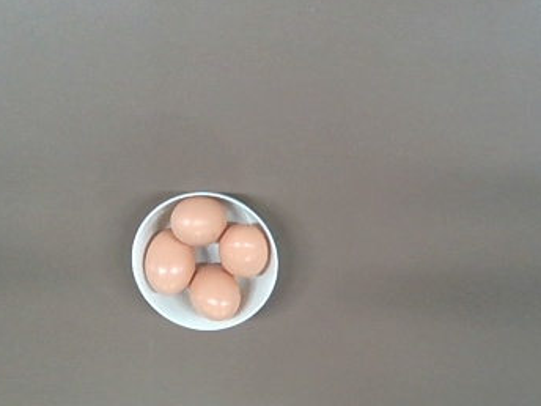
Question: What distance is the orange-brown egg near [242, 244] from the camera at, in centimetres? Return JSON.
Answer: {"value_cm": 48.9}

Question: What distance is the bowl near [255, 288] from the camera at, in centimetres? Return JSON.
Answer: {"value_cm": 51.4}

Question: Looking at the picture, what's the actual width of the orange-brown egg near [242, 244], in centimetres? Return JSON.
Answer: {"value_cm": 3.9}

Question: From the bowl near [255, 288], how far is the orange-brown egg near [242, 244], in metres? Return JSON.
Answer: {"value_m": 0.047}

